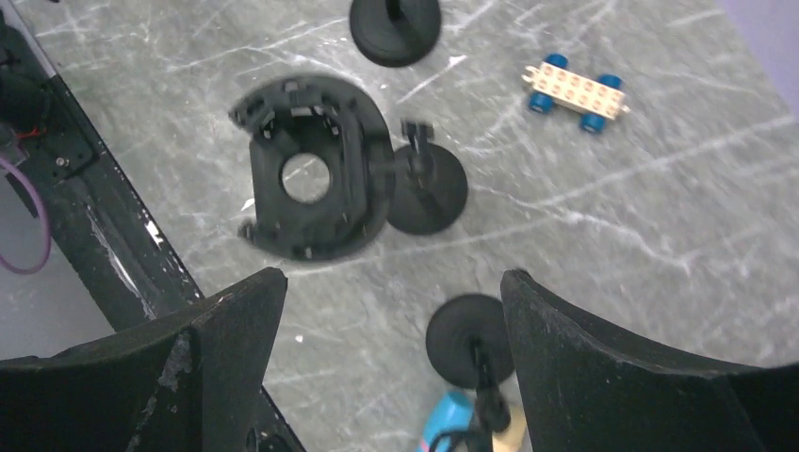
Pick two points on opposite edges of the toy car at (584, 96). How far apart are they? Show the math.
Actual span ≈ 12.0 cm
Edges: (527, 74), (625, 112)
Span in the image = √((625 − 527)² + (112 − 74)²) = 105 px
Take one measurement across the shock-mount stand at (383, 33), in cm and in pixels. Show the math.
Actual span ≈ 10.3 cm
Edges: (351, 33), (439, 33)
Span in the image = 439 − 351 = 88 px
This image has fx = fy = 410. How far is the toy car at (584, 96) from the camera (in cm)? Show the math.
Depth = focal length × actual span / span in the image = 410 × 12.0 / 105 = 46.9 cm
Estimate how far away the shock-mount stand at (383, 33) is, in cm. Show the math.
Depth = focal length × actual span / span in the image = 410 × 10.3 / 88 = 48.0 cm
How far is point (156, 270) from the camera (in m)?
0.51
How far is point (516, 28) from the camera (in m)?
0.48
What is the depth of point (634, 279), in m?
0.48
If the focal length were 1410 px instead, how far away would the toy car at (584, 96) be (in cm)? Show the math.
Depth = focal length × actual span / span in the image = 1410 × 12.0 / 105 = 161.1 cm
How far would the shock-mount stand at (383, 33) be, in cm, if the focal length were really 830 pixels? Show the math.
Depth = focal length × actual span / span in the image = 830 × 10.3 / 88 = 97.1 cm
